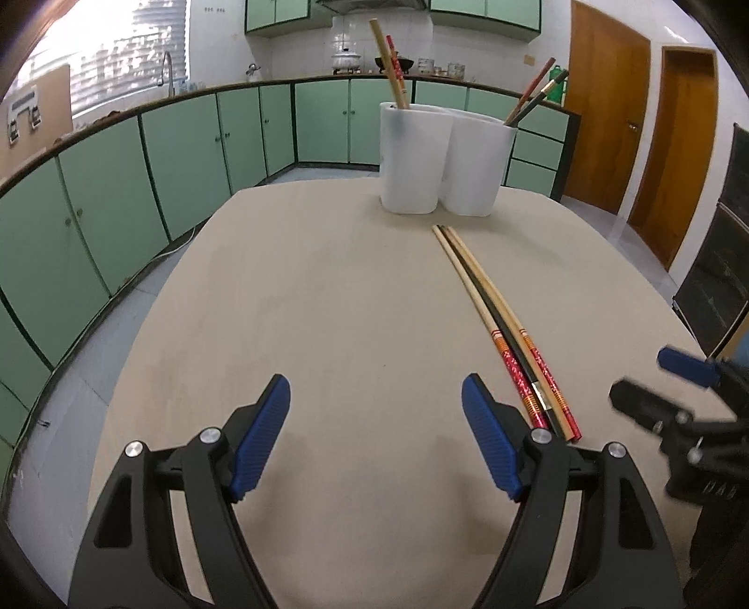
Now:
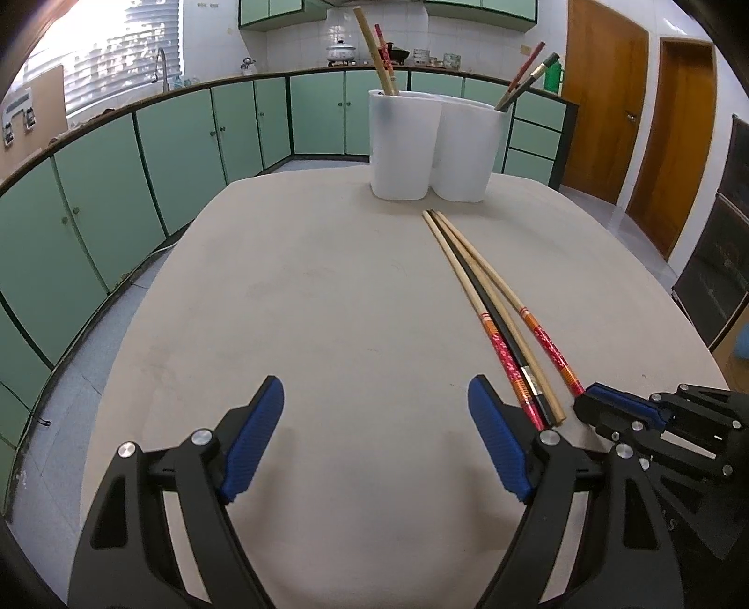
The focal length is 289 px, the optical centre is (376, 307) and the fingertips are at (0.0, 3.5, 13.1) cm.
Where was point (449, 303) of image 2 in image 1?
[461, 320]
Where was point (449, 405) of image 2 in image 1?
[453, 416]
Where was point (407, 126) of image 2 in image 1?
[418, 140]
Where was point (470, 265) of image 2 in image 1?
[481, 282]
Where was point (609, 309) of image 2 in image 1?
[610, 323]
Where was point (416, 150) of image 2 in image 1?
[426, 164]
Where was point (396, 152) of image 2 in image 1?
[407, 165]
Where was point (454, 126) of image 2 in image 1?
[464, 141]
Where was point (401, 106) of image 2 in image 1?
[413, 120]
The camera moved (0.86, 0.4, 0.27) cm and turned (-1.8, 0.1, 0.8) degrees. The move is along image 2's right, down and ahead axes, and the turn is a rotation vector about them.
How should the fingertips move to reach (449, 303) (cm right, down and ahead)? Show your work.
Match in image 1: (461, 320)
Lens distortion: too large to triangulate
Depth ≈ 18.9 cm
Right of the camera = (x − centre x) × depth ÷ focal length = (449 − 376) × 18.9 ÷ 289 = 4.8 cm
Down from the camera = (y − centre y) × depth ÷ focal length = (303 − 307) × 18.9 ÷ 289 = -0.3 cm
Offset = (right, down, depth) − fingertips = (4.8, -0.3, 18.9) − (0.0, 3.5, 13.1) = (4.8, -3.8, 5.8) cm
Between the fingers? no
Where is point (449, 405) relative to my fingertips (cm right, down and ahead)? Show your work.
Match in image 1: (453, 416)
Lens distortion: too large to triangulate
Depth ≈ 13.7 cm
Right of the camera ≈ 3.7 cm
Down from the camera ≈ 5.0 cm
Offset = (right, down, depth) − fingertips = (3.7, 5.0, 13.7) − (0.0, 3.5, 13.1) = (3.7, 1.5, 0.6) cm
Between the fingers? maybe
